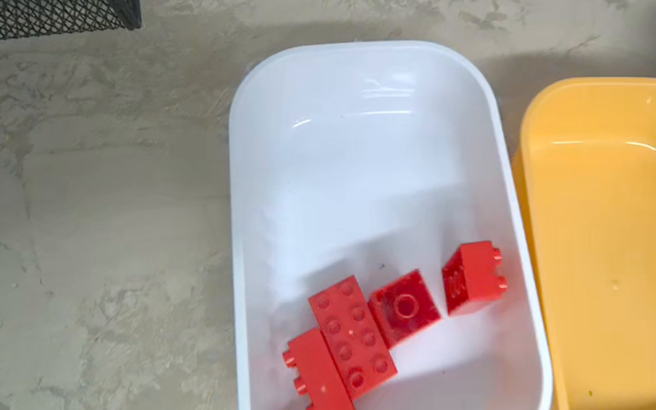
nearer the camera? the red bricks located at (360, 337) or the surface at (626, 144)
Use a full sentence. Between the surface at (626, 144) and the red bricks located at (360, 337), the nearer to the camera turns out to be the red bricks located at (360, 337).
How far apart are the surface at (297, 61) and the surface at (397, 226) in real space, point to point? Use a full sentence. The distance of the surface at (297, 61) from the surface at (397, 226) is about 12.0 cm.
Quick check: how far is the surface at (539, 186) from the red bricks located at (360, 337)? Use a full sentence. As the crow flies, the surface at (539, 186) to the red bricks located at (360, 337) is 16.7 cm.
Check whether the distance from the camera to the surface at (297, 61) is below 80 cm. yes
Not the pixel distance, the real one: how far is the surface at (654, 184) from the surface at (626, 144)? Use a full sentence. From the surface at (654, 184) to the surface at (626, 144) it is 3.7 cm.
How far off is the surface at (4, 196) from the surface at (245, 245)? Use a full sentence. The surface at (245, 245) and the surface at (4, 196) are 18.0 cm apart.
